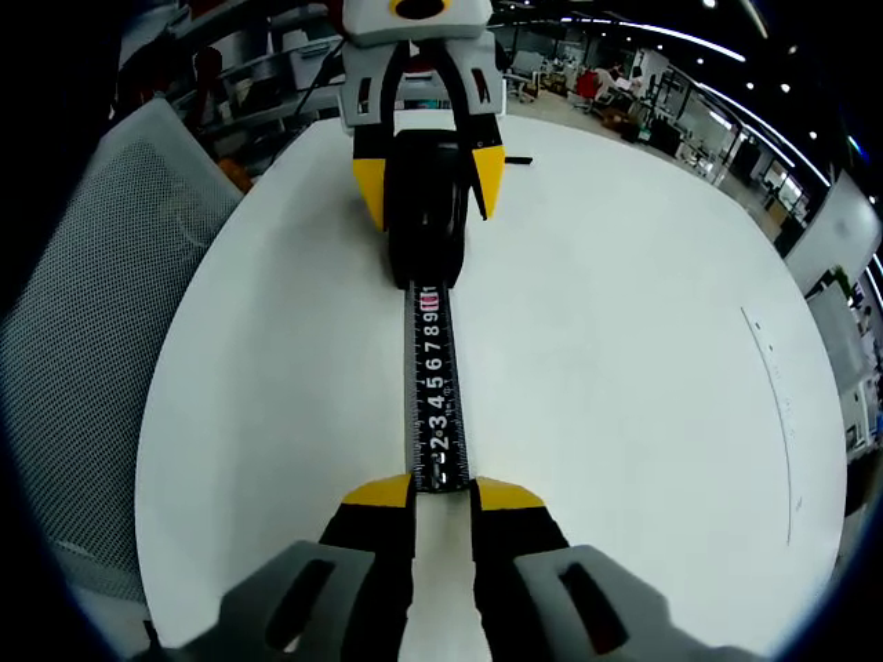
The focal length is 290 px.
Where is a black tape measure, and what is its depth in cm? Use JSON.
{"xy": [439, 469], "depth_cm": 11.7}
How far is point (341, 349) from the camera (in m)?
0.16
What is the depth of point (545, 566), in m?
0.05
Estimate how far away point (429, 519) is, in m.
0.12
